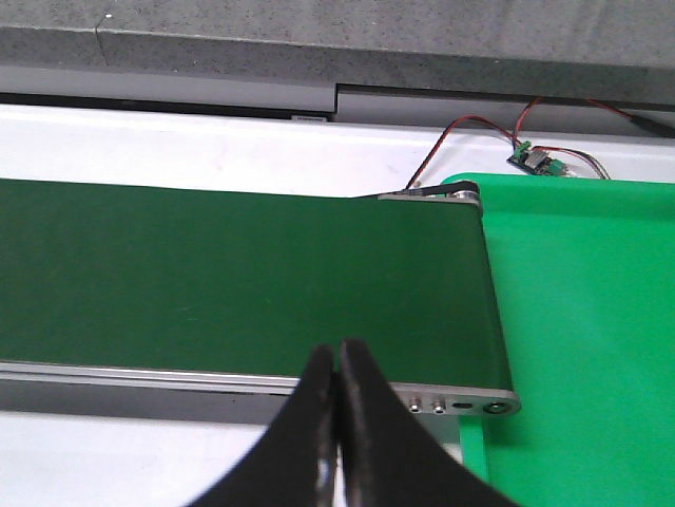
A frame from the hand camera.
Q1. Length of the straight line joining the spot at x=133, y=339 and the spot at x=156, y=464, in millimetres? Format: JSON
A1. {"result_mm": 83}

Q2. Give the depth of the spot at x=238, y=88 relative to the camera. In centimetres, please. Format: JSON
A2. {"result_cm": 54}

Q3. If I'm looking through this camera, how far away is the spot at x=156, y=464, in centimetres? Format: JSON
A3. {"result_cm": 33}

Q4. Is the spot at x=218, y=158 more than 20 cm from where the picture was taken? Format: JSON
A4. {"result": true}

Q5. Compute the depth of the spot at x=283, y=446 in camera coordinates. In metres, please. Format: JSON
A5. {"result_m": 0.07}

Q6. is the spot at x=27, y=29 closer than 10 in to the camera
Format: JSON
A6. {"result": false}

